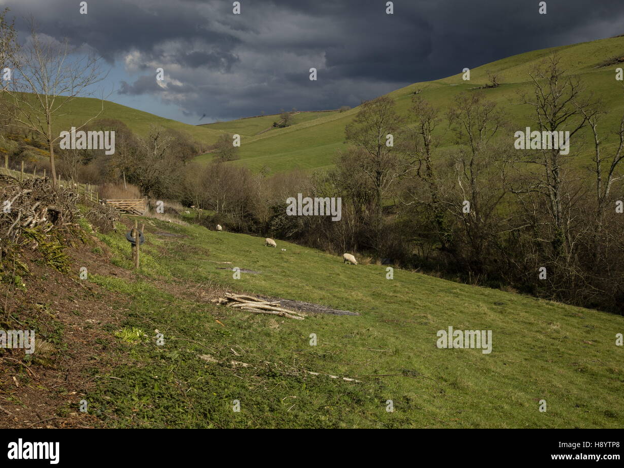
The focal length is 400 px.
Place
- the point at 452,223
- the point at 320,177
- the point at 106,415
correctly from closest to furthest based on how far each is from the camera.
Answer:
the point at 106,415
the point at 452,223
the point at 320,177

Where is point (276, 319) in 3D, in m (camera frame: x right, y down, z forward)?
(-1.36, 3.32, 15.34)

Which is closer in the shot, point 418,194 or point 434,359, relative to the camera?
point 434,359

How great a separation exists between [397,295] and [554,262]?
14.2 meters

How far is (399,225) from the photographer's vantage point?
44.3m

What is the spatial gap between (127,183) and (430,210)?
43.1 m

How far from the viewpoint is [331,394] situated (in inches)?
381

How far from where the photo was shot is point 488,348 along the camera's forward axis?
16927 mm

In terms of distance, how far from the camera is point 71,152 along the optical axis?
198 feet

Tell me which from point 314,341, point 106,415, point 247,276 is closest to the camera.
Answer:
point 106,415

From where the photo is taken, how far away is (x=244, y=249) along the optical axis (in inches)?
1357

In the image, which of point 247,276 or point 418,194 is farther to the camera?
point 418,194

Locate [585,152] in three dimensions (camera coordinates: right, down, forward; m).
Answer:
(34.65, -10.33, 49.73)

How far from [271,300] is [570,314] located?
19.2m

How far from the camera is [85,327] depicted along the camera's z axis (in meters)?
9.25

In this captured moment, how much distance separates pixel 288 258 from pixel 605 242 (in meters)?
24.4

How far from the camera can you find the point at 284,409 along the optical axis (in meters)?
8.36

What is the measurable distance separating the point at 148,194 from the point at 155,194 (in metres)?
1.85

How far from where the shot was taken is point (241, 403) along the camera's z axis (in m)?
8.04

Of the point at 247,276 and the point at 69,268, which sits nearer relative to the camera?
the point at 69,268

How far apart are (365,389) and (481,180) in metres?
33.9

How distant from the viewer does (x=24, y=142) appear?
247ft

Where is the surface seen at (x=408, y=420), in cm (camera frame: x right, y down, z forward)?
(222, 428, 909)
